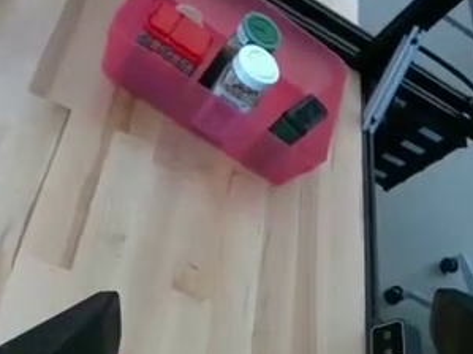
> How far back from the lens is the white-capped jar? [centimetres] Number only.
47.3
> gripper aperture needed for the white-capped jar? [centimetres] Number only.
3.8
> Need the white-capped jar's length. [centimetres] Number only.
6.0
